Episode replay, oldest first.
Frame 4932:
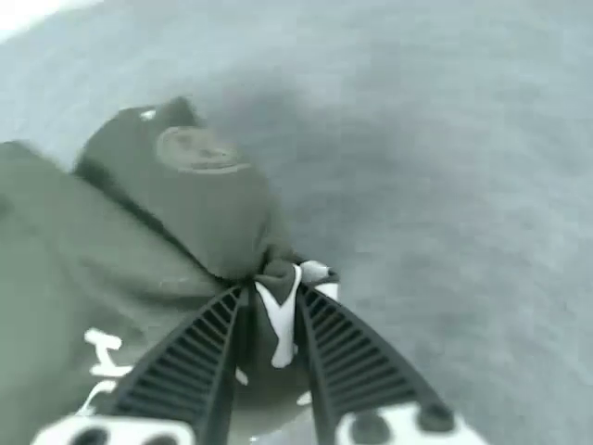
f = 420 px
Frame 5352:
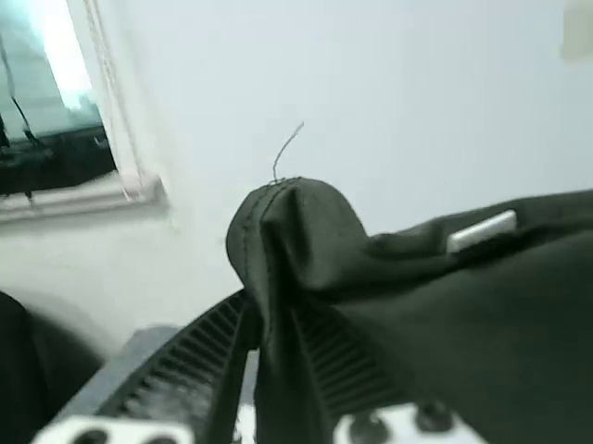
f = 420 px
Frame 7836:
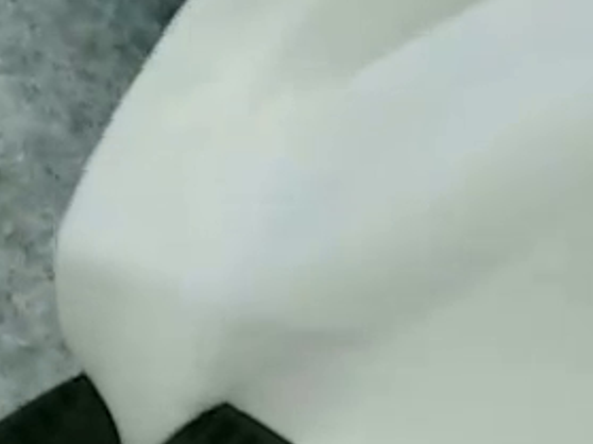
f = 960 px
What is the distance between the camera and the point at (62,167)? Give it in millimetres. The scene depth at the point at (62,167) is 148 mm.
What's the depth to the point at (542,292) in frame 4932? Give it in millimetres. The distance from the camera to the point at (542,292) in frame 4932 is 269 mm.
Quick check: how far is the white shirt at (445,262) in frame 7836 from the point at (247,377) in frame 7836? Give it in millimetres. The distance from the white shirt at (445,262) in frame 7836 to the point at (247,377) in frame 7836 is 32 mm.
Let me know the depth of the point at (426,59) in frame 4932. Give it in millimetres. The camera sees the point at (426,59) in frame 4932 at a depth of 304 mm.
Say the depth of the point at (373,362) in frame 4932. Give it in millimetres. The camera is separated from the point at (373,362) in frame 4932 by 95 mm.
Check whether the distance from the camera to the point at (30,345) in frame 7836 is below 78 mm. No.
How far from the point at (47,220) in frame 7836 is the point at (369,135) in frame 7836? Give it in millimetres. In the real scene, the point at (369,135) in frame 7836 and the point at (47,220) in frame 7836 are separated by 54 mm, point to point.
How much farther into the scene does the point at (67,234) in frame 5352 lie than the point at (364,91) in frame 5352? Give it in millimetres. With the point at (364,91) in frame 5352 set to zero depth, the point at (67,234) in frame 5352 sits at 143 mm.
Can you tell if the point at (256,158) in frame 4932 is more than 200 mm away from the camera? Yes.
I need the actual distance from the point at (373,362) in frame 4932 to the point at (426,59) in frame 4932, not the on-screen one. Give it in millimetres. The 3D distance between the point at (373,362) in frame 4932 and the point at (426,59) in frame 4932 comes to 268 mm.
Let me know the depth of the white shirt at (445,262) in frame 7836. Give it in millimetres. The white shirt at (445,262) in frame 7836 has a depth from the camera of 135 mm.
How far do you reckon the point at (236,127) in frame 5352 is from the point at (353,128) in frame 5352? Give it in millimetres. Measured in 3D, the distance from the point at (236,127) in frame 5352 to the point at (353,128) in frame 5352 is 153 mm.
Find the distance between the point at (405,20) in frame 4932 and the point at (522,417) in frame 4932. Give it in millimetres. In the real scene, the point at (405,20) in frame 4932 and the point at (522,417) in frame 4932 are separated by 280 mm, point to point.
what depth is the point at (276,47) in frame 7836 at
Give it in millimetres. The range from the camera to the point at (276,47) in frame 7836 is 129 mm.
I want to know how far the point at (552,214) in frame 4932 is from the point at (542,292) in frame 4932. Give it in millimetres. The segment joining the point at (552,214) in frame 4932 and the point at (542,292) in frame 4932 has a length of 52 mm.
